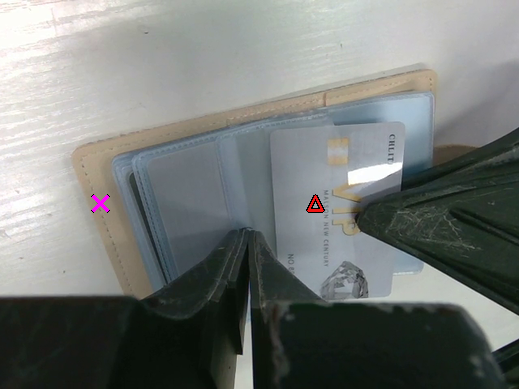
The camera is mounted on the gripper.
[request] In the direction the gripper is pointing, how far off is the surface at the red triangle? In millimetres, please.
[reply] 12 millimetres
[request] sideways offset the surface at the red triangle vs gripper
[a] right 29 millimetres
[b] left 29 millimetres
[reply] [a] right 29 millimetres
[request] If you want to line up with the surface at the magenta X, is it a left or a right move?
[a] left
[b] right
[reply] [a] left
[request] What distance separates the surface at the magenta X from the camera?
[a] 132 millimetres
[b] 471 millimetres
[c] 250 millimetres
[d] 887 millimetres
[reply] [a] 132 millimetres
